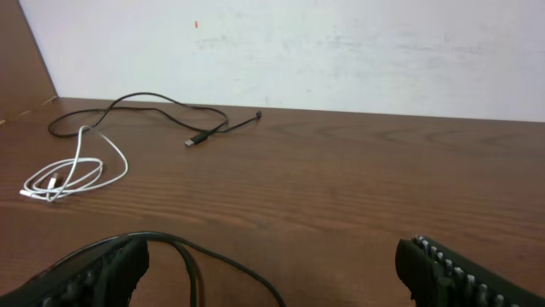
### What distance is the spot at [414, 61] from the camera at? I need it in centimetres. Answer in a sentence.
The spot at [414, 61] sits about 54.3 cm away.

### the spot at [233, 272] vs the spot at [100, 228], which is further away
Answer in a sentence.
The spot at [100, 228] is more distant.

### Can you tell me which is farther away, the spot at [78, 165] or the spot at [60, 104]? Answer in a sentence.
The spot at [60, 104] is the farther one.

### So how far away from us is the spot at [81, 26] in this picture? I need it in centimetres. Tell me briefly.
Estimated at 56.1 cm.

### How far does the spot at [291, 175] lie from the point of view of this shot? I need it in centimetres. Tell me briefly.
Approximately 40.7 cm.

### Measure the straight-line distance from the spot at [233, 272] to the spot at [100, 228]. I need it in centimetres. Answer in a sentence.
I get 16.6 cm.

